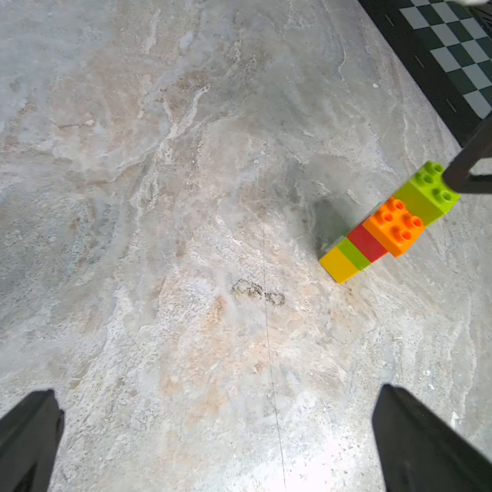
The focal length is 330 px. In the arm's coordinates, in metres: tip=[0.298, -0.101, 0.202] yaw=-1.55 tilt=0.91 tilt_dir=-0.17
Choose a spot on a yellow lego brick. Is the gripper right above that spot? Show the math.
Yellow lego brick: pixel (334, 261)
Spot straight below the gripper: (156, 384)
Error right in the image ~ 0.170 m
Error up in the image ~ 0.103 m
Image right, in the arm's axes = (cos(yaw), sin(yaw)) = (cos(-1.55), sin(-1.55)) = (0.021, -1.000)
Image up, in the arm's axes = (-sin(yaw), cos(yaw)) = (1.000, 0.021)
Move = error right * image right + error up * image up = 0.170 * (0.021, -1.000) + 0.103 * (1.000, 0.021) = (0.107, -0.168) m
New position = tip + move = (0.298, -0.101) + (0.107, -0.168) = (0.405, -0.269) m
Distance to move = sqrt(0.107**2 + (-0.168)**2) = 0.199 m
Lined up (within 0.02 m)? 0.199 >= 0.02, so no
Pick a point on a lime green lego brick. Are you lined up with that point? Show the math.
Lime green lego brick: pixel (429, 198)
Spot straight below the gripper: (156, 384)
Error right in the image ~ 0.185 m
Error up in the image ~ 0.119 m
Image right, in the arm's axes = (cos(yaw), sin(yaw)) = (cos(-1.55), sin(-1.55)) = (0.021, -1.000)
Image up, in the arm's axes = (-sin(yaw), cos(yaw)) = (1.000, 0.021)
Move = error right * image right + error up * image up = 0.185 * (0.021, -1.000) + 0.119 * (1.000, 0.021) = (0.123, -0.183) m
New position = tip + move = (0.298, -0.101) + (0.123, -0.183) = (0.421, -0.284) m
Distance to move = sqrt(0.123**2 + (-0.183)**2) = 0.220 m
Lined up (within 0.02 m)? 0.220 >= 0.02, so no
